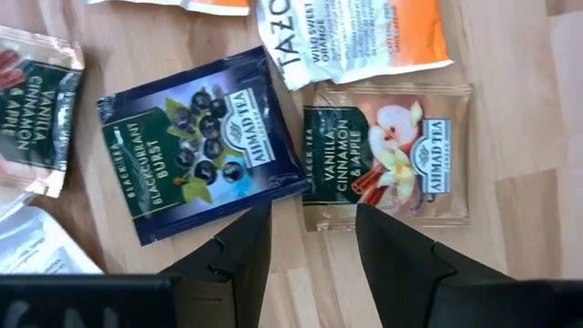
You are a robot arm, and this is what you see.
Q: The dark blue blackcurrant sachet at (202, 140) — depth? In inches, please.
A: 5.0 in.
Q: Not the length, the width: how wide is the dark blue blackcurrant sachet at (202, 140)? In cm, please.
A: 7.4 cm.
